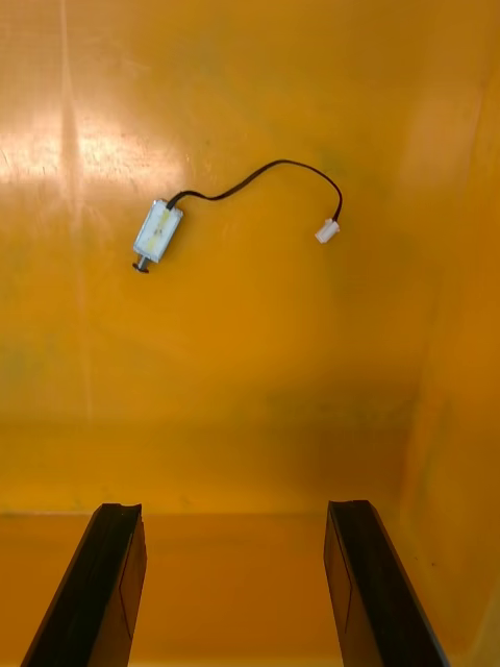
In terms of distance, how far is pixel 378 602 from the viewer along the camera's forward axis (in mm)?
72

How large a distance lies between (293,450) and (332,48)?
16.6cm

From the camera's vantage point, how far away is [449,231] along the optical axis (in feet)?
0.540

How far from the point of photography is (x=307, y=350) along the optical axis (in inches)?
7.04

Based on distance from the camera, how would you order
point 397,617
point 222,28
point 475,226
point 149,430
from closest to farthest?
1. point 397,617
2. point 222,28
3. point 475,226
4. point 149,430

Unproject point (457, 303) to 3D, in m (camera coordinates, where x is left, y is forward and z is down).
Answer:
(-0.090, 0.167, -0.008)

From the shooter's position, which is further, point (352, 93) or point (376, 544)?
point (352, 93)

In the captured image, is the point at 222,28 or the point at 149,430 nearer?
the point at 222,28

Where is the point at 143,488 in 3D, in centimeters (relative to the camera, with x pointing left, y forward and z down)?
(4.7, 19.8, 8.0)

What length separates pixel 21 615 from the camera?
158mm

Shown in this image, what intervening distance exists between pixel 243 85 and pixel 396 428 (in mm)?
161

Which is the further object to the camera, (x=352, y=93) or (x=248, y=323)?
(x=248, y=323)

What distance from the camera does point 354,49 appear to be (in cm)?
14.2

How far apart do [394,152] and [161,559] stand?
198 millimetres

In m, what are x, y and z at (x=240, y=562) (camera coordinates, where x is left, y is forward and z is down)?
(0.000, 0.185, 0.109)

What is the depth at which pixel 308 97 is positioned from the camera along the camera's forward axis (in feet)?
0.480

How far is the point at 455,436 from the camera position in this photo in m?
0.165

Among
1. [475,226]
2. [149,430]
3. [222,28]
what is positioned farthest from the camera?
[149,430]

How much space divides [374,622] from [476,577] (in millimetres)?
111

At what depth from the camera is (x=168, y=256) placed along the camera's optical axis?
16.2 cm

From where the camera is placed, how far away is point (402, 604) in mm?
72

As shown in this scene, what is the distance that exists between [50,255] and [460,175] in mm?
163

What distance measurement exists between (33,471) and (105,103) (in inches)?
6.44
